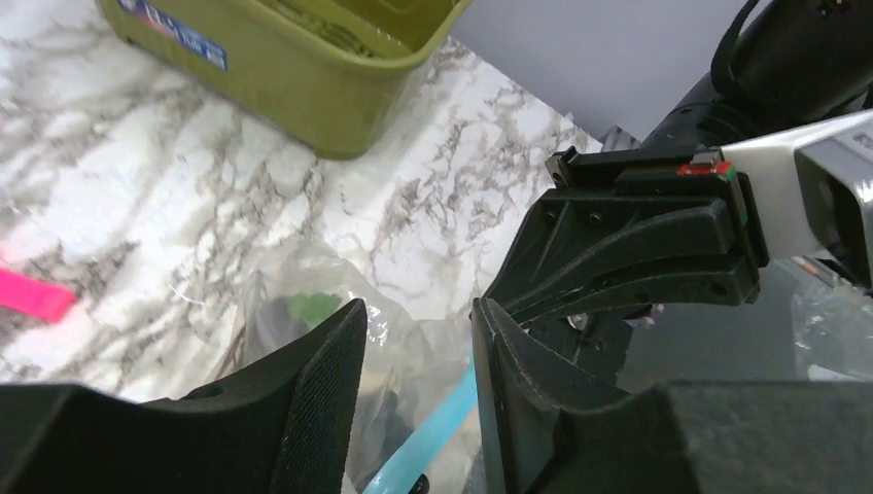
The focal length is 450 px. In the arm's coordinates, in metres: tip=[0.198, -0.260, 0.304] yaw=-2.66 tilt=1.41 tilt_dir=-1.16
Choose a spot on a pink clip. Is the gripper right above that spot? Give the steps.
Pink clip: pixel (34, 297)
Going straight down, the gripper lands at: (306, 432)
Error right in the image ≈ -0.223 m
Error up in the image ≈ 0.088 m
Image right, in the arm's axes = (cos(yaw), sin(yaw)) = (cos(-2.66), sin(-2.66)) = (-0.886, -0.463)
Image up, in the arm's axes = (-sin(yaw), cos(yaw)) = (0.463, -0.886)
Move = error right · image right + error up · image up = -0.223 · (-0.886, -0.463) + 0.088 · (0.463, -0.886) = (0.238, 0.025) m
New position = tip + move = (0.198, -0.260) + (0.238, 0.025) = (0.436, -0.235) m
Length of the move = √(0.238² + 0.025²) = 0.239 m
Lined up (within 0.02 m)? 0.239 ≥ 0.02, so no
